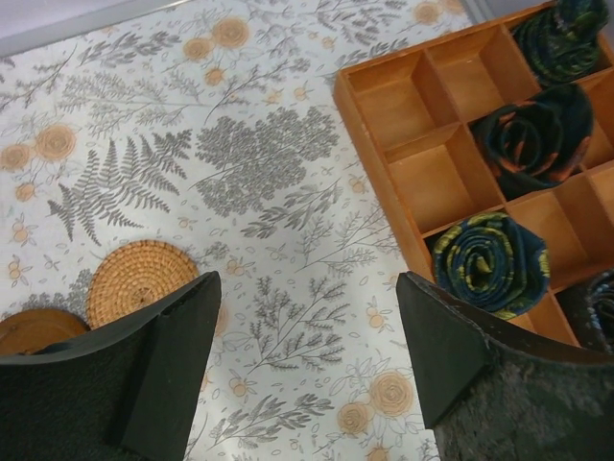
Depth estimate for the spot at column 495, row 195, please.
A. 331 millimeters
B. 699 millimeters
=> A
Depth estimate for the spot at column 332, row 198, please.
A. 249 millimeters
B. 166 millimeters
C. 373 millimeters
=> C
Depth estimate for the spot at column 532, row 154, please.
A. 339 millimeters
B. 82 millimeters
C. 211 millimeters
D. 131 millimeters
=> A
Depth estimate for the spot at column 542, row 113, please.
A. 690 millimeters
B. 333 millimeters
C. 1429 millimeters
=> B
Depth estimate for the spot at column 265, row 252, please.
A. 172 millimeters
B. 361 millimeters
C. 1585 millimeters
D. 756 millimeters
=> B
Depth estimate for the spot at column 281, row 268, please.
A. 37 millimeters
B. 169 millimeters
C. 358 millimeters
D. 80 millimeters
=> C
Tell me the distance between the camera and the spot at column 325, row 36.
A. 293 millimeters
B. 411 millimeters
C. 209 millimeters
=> B
